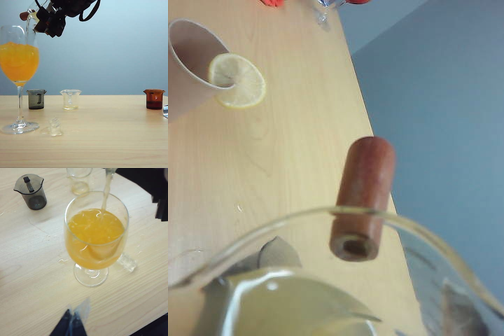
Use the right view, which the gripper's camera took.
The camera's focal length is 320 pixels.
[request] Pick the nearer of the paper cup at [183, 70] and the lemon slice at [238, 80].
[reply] the paper cup
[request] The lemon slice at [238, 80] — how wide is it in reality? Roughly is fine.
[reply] approximately 0.06 m
